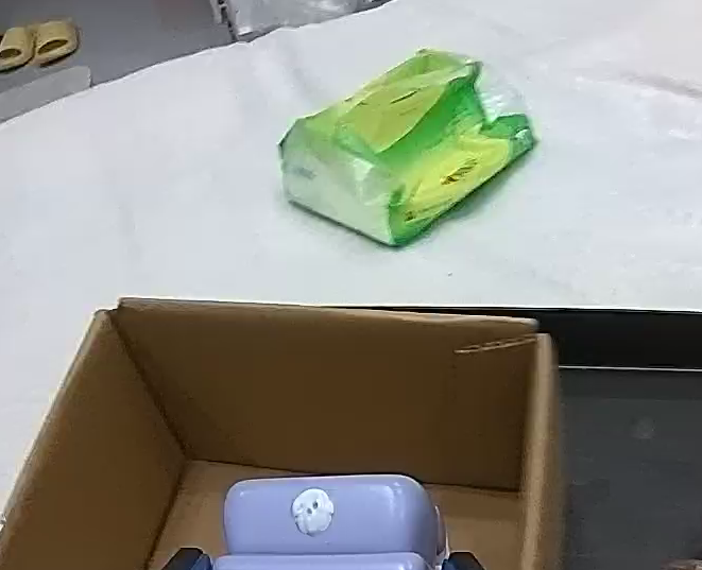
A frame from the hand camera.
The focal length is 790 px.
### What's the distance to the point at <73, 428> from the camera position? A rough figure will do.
Somewhere near 24 cm.

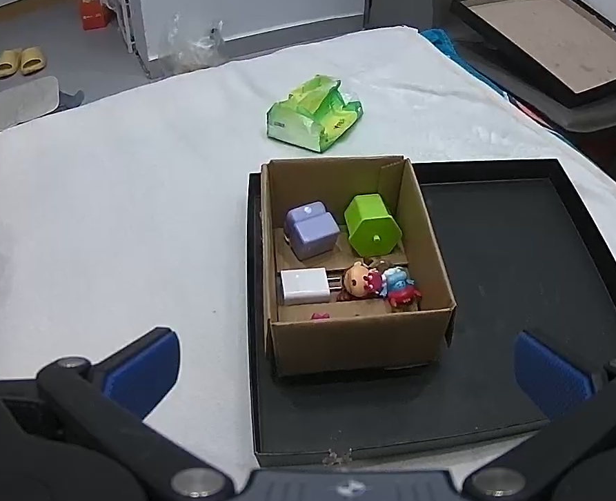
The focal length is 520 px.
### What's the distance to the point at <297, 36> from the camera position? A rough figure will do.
Somewhere near 185 cm.

